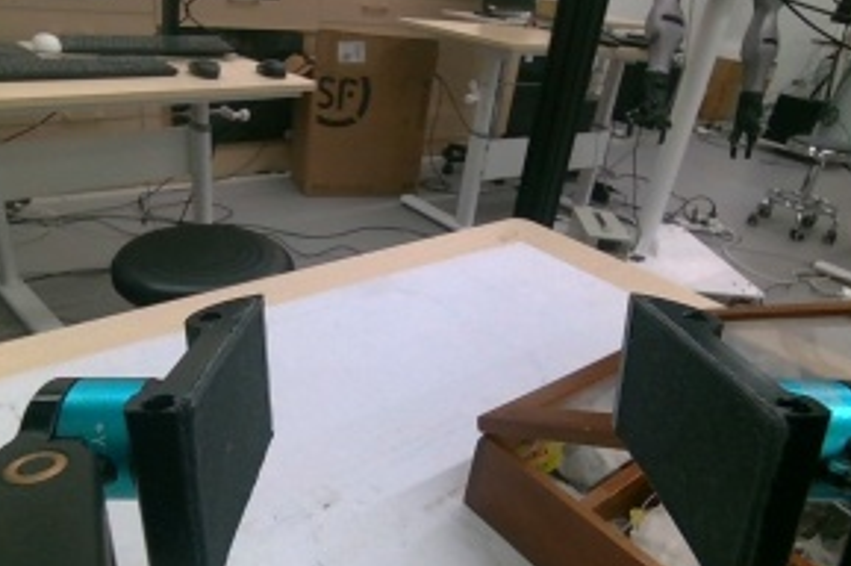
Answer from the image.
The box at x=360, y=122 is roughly 0.5 m across.
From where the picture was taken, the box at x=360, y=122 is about 2.6 m away.
